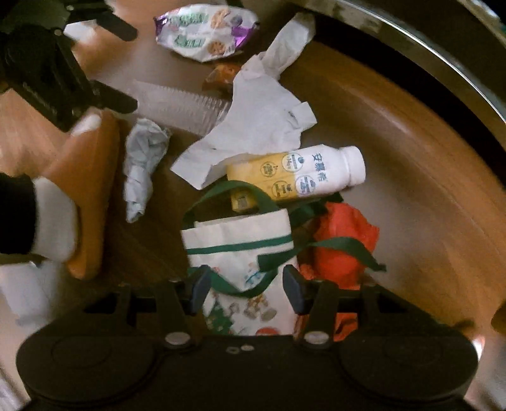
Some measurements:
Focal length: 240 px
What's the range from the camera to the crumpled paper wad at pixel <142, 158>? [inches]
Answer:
10.9in
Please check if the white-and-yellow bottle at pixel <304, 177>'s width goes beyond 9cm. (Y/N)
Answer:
N
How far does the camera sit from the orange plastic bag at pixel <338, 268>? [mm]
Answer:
194mm
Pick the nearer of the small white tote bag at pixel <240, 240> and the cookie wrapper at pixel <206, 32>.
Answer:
The small white tote bag
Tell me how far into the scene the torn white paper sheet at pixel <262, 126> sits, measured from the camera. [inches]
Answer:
10.0in
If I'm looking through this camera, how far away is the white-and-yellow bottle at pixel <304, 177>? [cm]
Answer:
20.9cm
